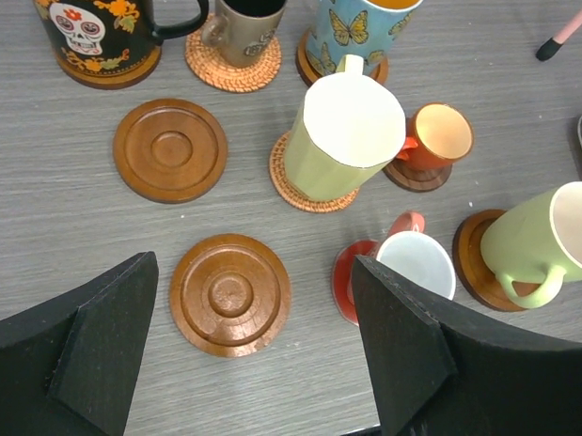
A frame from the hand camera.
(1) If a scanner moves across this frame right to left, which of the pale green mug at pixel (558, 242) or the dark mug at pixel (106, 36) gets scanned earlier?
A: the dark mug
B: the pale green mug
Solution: B
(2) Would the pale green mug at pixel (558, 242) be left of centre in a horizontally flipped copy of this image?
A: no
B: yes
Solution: B
